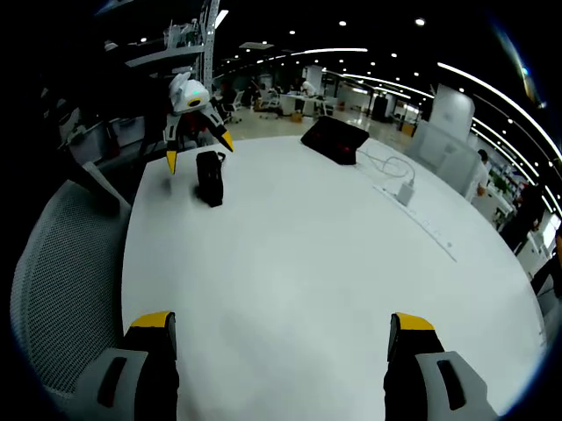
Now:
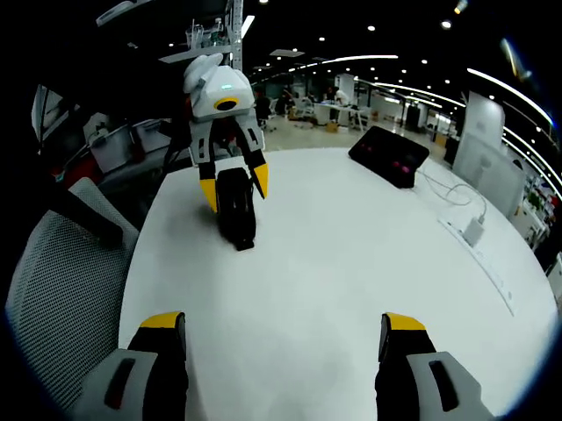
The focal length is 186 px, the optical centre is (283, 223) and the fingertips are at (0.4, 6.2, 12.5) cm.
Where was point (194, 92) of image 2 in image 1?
[174, 97]
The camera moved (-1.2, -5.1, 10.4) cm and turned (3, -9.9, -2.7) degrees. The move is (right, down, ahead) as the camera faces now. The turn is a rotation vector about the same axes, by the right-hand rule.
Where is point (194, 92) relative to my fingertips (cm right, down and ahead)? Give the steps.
Same point in image 1: (174, 97)
Lens distortion: too large to triangulate
Depth by eye: about 16.3 cm
Right of the camera: about -10.6 cm
Down from the camera: about -15.7 cm
Offset = (right, down, depth) - fingertips = (-10.6, -15.7, 16.3) - (0.4, 6.2, 12.5) = (-11.0, -21.9, 3.8) cm
Between the fingers? no
